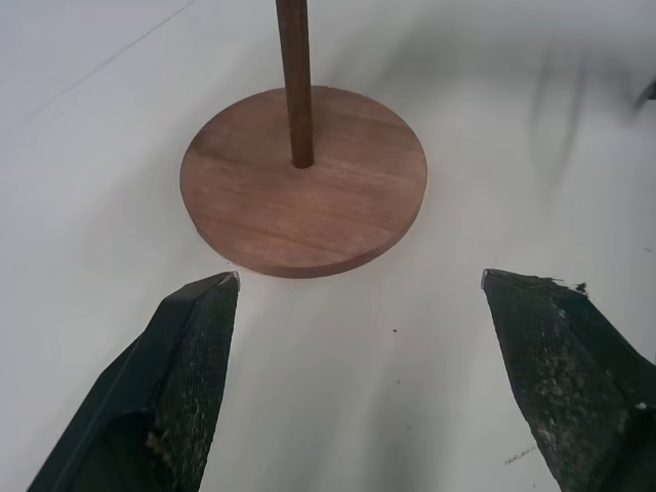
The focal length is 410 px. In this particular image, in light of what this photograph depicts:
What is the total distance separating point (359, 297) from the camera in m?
0.188

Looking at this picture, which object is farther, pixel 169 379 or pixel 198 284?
pixel 198 284

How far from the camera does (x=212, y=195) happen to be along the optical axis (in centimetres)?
21.0

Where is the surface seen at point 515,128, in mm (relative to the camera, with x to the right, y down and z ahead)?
(118, -75, 254)

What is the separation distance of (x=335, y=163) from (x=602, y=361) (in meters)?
0.174

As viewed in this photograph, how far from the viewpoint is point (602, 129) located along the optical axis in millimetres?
251

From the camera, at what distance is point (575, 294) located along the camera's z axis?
0.076m

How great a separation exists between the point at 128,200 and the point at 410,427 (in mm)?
190

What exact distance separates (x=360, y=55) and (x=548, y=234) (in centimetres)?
18.8

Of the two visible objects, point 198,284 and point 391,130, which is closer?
point 198,284

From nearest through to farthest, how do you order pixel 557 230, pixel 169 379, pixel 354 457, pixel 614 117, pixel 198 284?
pixel 169 379
pixel 198 284
pixel 354 457
pixel 557 230
pixel 614 117

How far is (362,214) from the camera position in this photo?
20.1cm

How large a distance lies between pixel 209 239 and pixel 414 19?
0.843 feet

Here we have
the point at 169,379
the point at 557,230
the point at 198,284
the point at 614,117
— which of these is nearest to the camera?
the point at 169,379

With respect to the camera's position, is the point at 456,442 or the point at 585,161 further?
the point at 585,161

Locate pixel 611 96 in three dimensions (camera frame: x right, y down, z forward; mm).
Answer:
(191, -102, 269)

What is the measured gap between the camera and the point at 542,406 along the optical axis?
0.076 metres

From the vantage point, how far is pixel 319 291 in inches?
7.48

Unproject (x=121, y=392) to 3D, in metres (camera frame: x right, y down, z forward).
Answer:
(-0.031, 0.022, 0.059)

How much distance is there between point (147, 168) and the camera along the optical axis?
243 mm

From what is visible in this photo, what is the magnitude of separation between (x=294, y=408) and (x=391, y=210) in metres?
0.103

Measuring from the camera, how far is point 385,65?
29.3cm

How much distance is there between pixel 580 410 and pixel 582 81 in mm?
290
